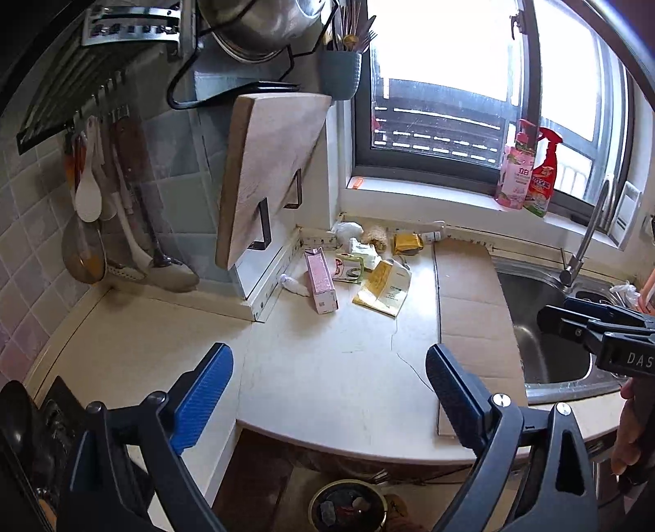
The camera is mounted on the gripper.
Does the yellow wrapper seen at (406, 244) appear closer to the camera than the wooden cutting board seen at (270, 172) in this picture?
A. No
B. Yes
A.
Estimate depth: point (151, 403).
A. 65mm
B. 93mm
A.
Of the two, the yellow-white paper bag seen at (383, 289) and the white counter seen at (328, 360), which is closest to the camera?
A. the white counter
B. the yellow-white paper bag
A.
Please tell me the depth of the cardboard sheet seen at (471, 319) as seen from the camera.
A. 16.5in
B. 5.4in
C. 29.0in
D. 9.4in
A.
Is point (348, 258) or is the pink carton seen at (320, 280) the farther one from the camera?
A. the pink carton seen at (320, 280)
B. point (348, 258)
B.
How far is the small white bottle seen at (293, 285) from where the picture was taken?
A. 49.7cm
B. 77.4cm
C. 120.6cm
A.
